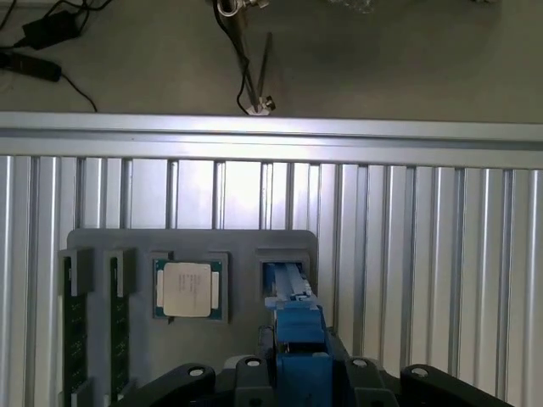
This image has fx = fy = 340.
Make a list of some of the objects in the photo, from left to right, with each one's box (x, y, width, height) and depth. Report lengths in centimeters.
1. black power adapter: [22, 11, 59, 39], 111.7 cm
2. green RAM module: [63, 257, 24, 150], 25.9 cm
3. gray plastic tray: [68, 229, 250, 178], 27.1 cm
4. green RAM module: [109, 257, 21, 145], 25.9 cm
5. metal stand: [222, 0, 54, 115], 75.6 cm

